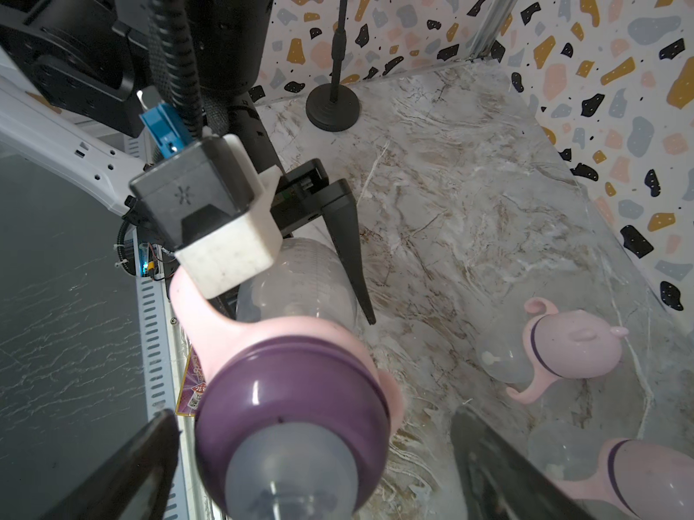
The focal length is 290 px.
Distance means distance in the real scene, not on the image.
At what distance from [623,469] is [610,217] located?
475 mm

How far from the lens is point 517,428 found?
0.459 meters

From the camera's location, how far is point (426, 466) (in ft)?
1.386

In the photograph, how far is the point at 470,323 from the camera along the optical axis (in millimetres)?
505

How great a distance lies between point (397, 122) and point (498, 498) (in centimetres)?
65.0

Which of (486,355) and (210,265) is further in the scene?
(486,355)

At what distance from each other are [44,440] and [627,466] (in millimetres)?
692

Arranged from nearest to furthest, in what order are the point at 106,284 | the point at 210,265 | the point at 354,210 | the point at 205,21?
1. the point at 210,265
2. the point at 205,21
3. the point at 354,210
4. the point at 106,284

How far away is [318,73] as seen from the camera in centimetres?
66.8

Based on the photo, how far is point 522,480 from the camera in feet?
0.230

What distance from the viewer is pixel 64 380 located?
0.383 metres

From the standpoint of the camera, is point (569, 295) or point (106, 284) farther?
point (569, 295)

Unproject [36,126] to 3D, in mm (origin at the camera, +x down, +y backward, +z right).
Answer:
(-118, -244, -294)

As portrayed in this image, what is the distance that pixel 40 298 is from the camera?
0.413 m

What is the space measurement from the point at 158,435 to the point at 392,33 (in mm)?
792

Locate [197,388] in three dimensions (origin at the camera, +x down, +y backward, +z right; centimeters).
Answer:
(16.8, -39.0, -21.1)

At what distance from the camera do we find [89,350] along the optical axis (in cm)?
40.0

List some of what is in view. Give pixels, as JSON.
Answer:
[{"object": "clear bottle", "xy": [297, 279]}, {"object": "purple teat ring", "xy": [289, 397]}, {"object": "soft teat", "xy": [289, 477]}]
